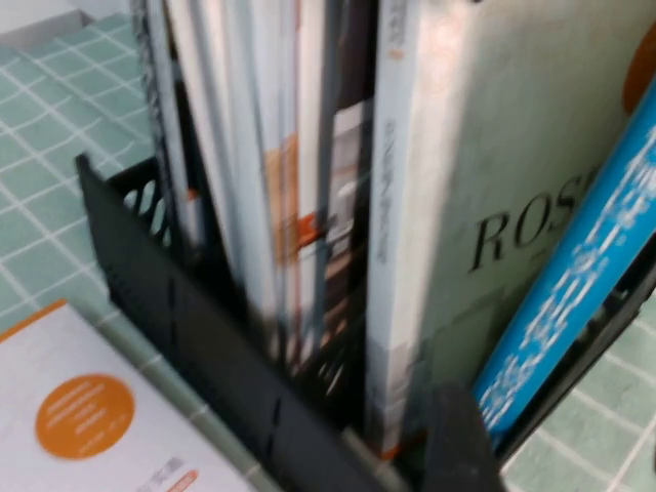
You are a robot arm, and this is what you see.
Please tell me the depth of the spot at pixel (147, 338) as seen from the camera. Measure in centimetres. Approx. 37.7 centimetres
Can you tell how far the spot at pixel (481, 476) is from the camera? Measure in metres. Approx. 0.079 metres
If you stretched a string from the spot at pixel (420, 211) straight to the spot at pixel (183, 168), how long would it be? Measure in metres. Approx. 0.122 metres
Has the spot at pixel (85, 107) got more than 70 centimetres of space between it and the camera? No
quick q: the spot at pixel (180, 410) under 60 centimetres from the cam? Yes
